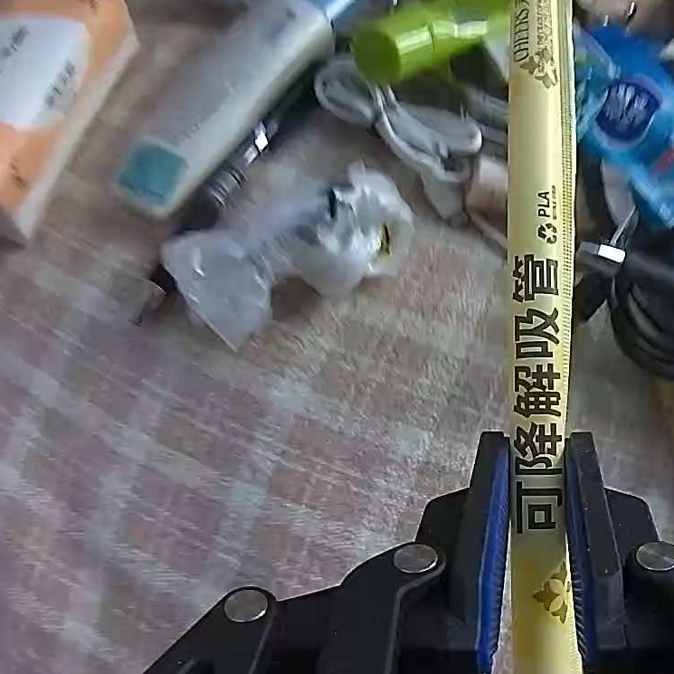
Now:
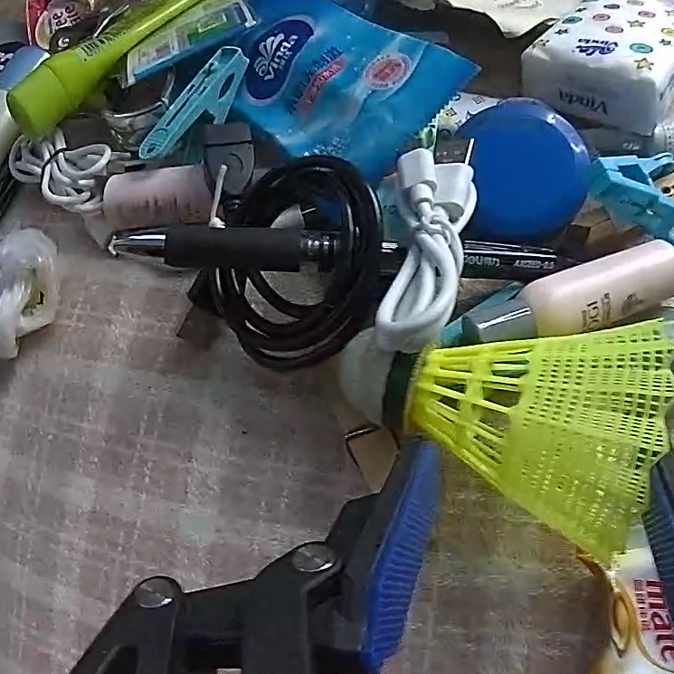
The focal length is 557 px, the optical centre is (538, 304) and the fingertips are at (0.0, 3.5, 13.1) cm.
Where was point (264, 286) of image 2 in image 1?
[641, 306]
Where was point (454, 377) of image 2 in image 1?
out of view
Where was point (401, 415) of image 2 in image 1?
out of view
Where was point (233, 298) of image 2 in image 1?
[625, 309]
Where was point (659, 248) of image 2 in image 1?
out of view
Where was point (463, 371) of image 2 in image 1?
out of view
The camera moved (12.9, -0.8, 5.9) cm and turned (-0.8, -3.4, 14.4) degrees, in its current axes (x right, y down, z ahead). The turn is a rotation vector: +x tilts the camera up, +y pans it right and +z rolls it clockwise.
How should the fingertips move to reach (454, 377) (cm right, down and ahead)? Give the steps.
Match in image 1: out of view, so can't triangulate
Estimated depth ≈ 12.6 cm
Right of the camera = (x − centre x) × depth ÷ focal length = (454 − 538) × 12.6 ÷ 557 = -1.9 cm
Down from the camera = (y − centre y) × depth ÷ focal length = (377 − 304) × 12.6 ÷ 557 = 1.7 cm
Offset = (right, down, depth) − fingertips = (-1.9, 1.7, 12.6) − (0.0, 3.5, 13.1) = (-1.9, -1.8, -0.5) cm
Would the fingertips close on that exact spot? no
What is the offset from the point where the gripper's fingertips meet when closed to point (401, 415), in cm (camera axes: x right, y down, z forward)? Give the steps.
Match in image 1: out of view, so can't triangulate
Estimated depth ≈ 12.9 cm
Right of the camera ≈ -3.3 cm
Down from the camera ≈ 2.7 cm
Offset = (right, down, depth) − fingertips = (-3.3, 2.7, 12.9) − (0.0, 3.5, 13.1) = (-3.3, -0.8, -0.2) cm
Would the fingertips close on that exact spot? maybe
